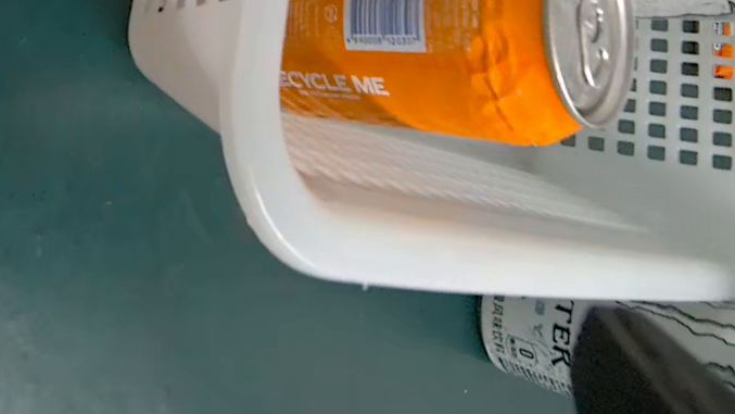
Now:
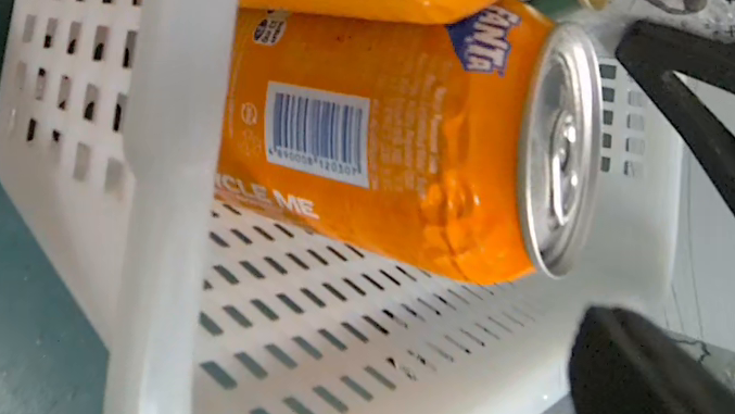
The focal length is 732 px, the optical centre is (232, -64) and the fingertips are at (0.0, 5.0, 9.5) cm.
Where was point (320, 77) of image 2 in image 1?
out of view
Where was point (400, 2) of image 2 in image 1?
out of view
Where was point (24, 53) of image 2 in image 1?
out of view
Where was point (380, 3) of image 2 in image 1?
out of view
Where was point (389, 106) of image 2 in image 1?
out of view
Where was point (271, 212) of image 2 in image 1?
[351, 100]
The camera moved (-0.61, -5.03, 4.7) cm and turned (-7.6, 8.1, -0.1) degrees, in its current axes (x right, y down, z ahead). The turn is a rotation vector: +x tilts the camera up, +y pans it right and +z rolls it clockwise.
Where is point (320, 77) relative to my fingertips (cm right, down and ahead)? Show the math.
Same point in image 1: out of view, so can't triangulate
Depth ≈ 17.5 cm
Right of the camera ≈ 2.1 cm
Down from the camera ≈ 3.2 cm
From the fingertips = (right, down, depth) - fingertips = (2.1, 3.2, 17.5) - (0.0, 5.0, 9.5) = (2.1, -1.8, 8.0) cm
Between the fingers? no
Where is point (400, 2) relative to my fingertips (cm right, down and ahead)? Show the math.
Same point in image 1: out of view, so can't triangulate
Depth ≈ 14.8 cm
Right of the camera = (x - centre x) · depth / focal length = (400 - 232) · 14.8 / 732 = 3.4 cm
Down from the camera = (y - centre y) · depth / focal length = (2 - (-64)) · 14.8 / 732 = 1.3 cm
From the fingertips = (right, down, depth) - fingertips = (3.4, 1.3, 14.8) - (0.0, 5.0, 9.5) = (3.4, -3.7, 5.3) cm
Between the fingers? no
